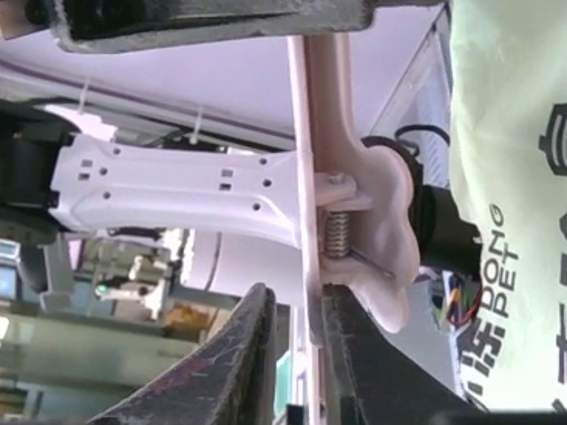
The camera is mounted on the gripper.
By my estimate, the spot at pixel (475,178) is 7.3 inches from the camera.
In camera coordinates, the spot at pixel (186,16) has a depth of 5.6 inches.
Between the spot at pixel (234,10) and the spot at pixel (44,254), the one closer to the camera is the spot at pixel (234,10).
Measured from the camera, the spot at pixel (541,62) is 6.2 inches away.
For the spot at pixel (510,391) versus the spot at pixel (383,76), closer to the camera is the spot at pixel (510,391).
